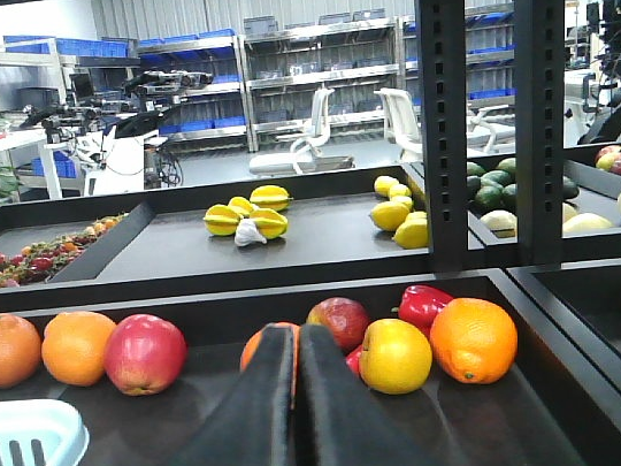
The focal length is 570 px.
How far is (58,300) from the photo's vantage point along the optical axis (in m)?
0.90

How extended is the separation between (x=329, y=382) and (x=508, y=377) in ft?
2.01

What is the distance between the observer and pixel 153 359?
0.66m

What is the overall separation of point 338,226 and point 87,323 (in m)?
0.67

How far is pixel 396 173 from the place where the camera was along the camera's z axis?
149.3 centimetres

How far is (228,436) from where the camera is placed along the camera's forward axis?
3.02 inches

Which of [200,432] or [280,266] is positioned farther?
[280,266]

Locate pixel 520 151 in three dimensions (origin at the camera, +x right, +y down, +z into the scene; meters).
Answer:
(0.286, -0.112, 0.790)

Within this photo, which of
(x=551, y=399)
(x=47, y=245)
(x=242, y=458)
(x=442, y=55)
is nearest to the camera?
(x=242, y=458)

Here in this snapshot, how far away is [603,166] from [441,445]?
42.32 inches

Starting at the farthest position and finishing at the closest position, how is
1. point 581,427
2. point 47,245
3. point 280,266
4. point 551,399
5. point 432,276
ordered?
point 47,245 > point 280,266 > point 432,276 > point 551,399 > point 581,427

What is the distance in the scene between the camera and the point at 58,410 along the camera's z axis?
1.300ft

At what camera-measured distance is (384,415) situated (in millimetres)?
83

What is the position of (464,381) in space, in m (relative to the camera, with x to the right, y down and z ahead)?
(0.164, 0.158, 0.620)

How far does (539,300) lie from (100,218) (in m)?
1.22

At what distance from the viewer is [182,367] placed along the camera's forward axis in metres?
0.70

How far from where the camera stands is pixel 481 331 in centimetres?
61.7

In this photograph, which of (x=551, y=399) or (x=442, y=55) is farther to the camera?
(x=442, y=55)

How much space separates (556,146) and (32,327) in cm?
72.4

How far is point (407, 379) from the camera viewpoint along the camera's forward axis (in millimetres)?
611

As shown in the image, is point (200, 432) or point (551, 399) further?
point (551, 399)

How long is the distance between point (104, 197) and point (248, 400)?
1563 mm

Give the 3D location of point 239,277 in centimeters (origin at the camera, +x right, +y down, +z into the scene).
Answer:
(-10.8, 6.9, 87.9)
